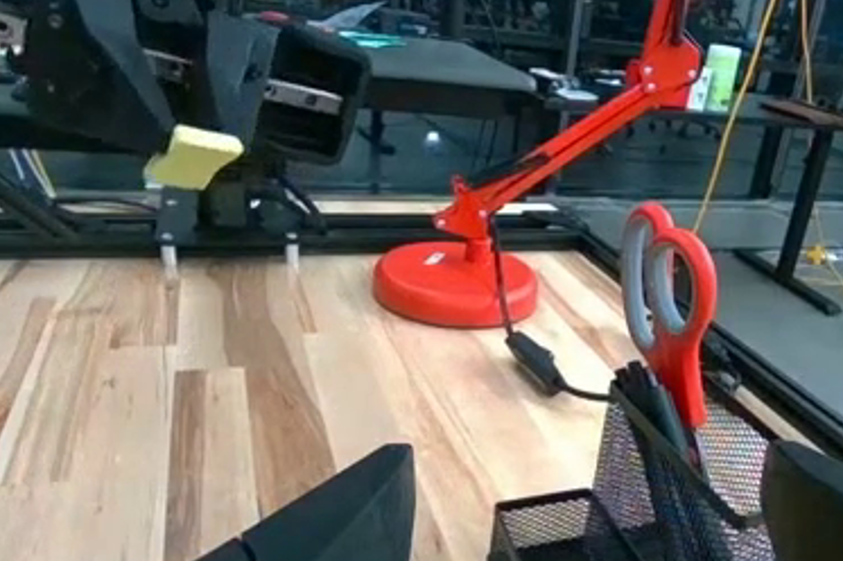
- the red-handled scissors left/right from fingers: right: 2.1 inches
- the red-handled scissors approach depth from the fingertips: 9.2 inches
